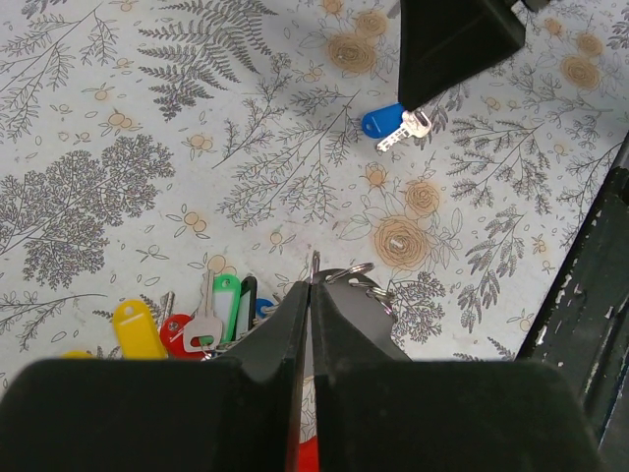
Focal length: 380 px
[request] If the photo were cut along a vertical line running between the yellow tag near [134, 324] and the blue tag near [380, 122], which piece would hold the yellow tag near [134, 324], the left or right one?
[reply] Left.
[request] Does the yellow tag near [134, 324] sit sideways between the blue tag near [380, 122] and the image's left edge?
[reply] Yes.
